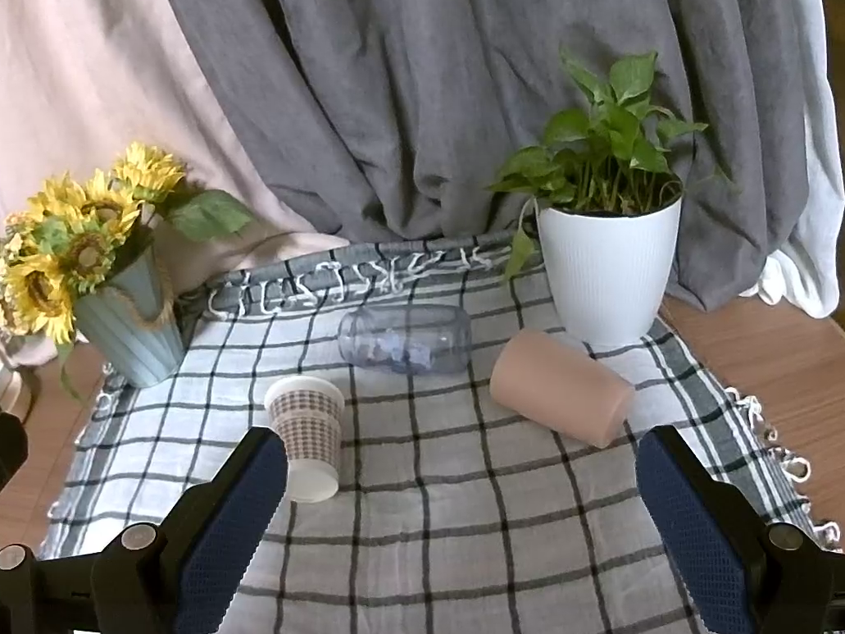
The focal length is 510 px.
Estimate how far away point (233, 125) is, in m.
0.593
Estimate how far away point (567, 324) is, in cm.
52.2
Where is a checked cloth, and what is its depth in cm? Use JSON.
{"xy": [483, 618], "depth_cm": 29.7}
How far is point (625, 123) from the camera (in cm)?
35.9
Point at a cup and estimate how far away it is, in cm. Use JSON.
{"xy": [305, 407], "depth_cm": 40.9}
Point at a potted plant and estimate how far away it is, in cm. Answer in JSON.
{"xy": [601, 181], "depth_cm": 43.9}
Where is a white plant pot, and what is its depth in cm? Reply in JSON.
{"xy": [610, 266], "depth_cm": 43.5}
